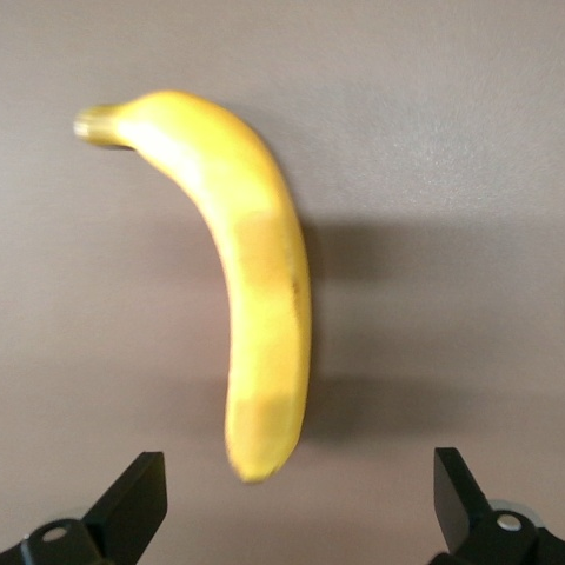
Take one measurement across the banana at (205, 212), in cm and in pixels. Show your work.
Actual size ≈ 15.8 cm
Edges: (150, 93), (302, 417)
Apparent size = √((302 - 150)² + (417 - 93)²) = 358 px
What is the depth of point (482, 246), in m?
0.214
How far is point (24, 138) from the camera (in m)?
0.226
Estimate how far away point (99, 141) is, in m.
0.211
